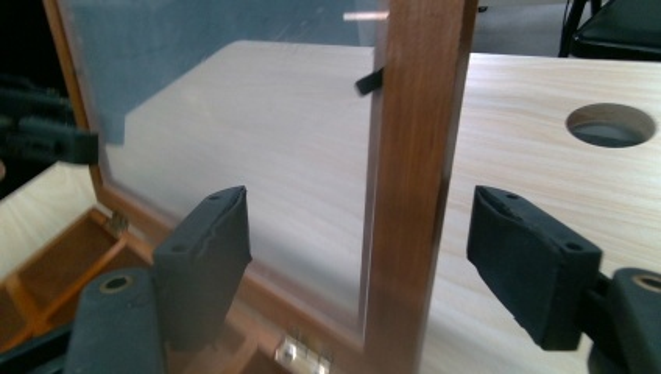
1. nearer the camera? the spot at pixel (451, 69) or the spot at pixel (551, 170)
spot at pixel (451, 69)
2. Depth of the spot at pixel (50, 153) from the viewer? (Unit: metres)
0.207
3. Find the distance between the spot at pixel (39, 259) and the camera. (Unit: metres)
0.231
